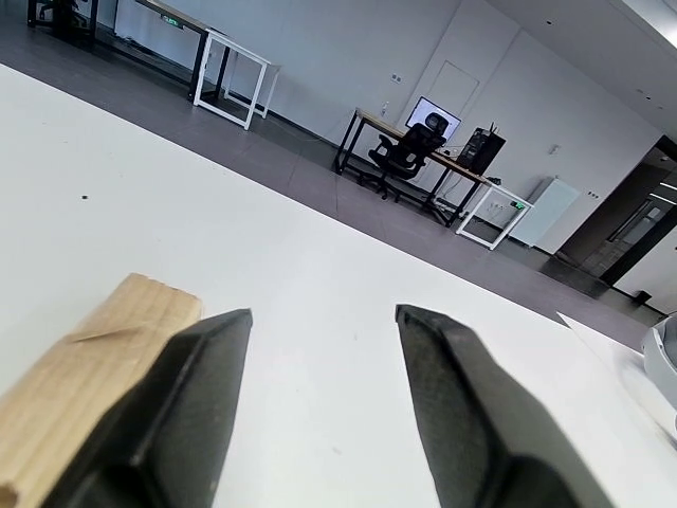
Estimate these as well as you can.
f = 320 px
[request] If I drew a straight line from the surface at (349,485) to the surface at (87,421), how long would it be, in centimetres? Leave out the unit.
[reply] 10.6
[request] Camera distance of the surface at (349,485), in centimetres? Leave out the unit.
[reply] 14.3
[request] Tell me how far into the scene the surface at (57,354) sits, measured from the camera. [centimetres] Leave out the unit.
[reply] 11.0
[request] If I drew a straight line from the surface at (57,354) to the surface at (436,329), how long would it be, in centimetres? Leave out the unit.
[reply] 12.5
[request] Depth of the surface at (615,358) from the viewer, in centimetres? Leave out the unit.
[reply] 41.8
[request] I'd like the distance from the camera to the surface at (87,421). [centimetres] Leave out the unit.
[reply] 9.7
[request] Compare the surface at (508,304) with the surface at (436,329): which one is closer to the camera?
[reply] surface at (436,329)
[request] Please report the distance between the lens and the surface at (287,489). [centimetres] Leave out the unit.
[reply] 13.1
